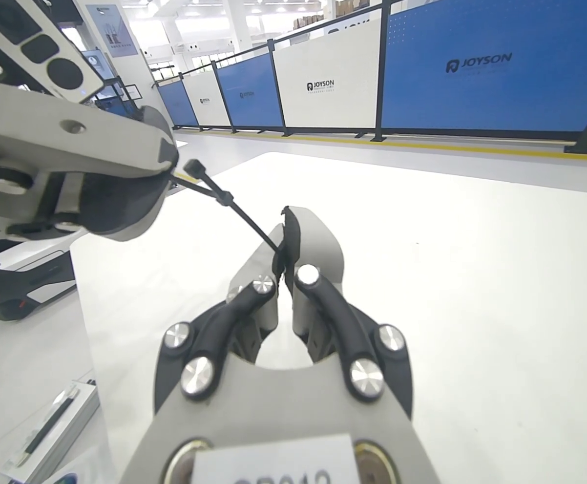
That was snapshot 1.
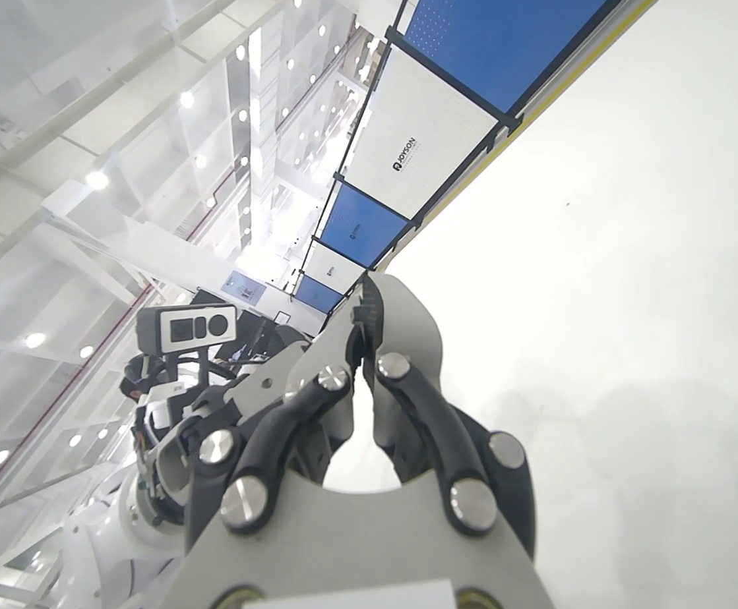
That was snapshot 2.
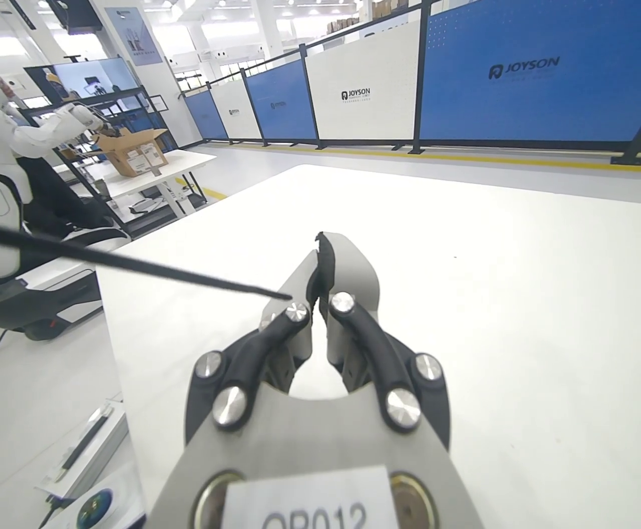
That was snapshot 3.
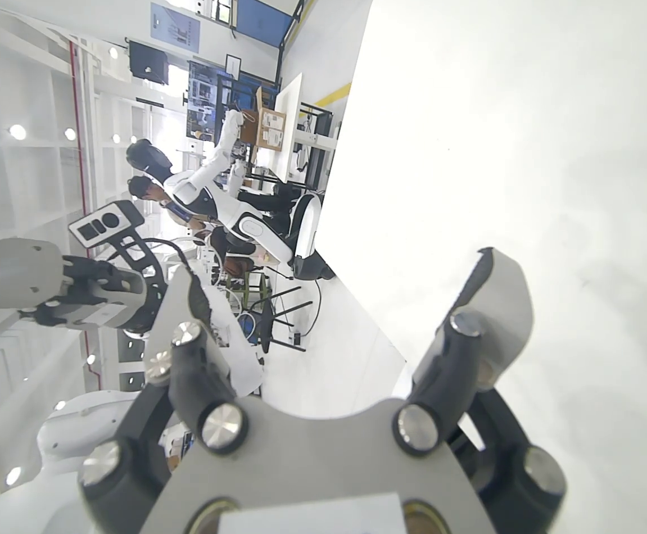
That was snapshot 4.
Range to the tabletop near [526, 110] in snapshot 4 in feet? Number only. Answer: 0.7
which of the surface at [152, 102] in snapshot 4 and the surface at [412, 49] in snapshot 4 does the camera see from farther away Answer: surface at [152, 102] in snapshot 4
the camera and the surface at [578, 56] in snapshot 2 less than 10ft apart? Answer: yep
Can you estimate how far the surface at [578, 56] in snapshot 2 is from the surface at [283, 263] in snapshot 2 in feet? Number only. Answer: 18.9
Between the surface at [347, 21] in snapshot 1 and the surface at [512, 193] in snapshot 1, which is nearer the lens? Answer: surface at [512, 193] in snapshot 1
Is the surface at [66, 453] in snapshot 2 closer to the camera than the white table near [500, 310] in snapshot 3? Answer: nope
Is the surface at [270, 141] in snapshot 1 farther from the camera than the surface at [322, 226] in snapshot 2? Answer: nope
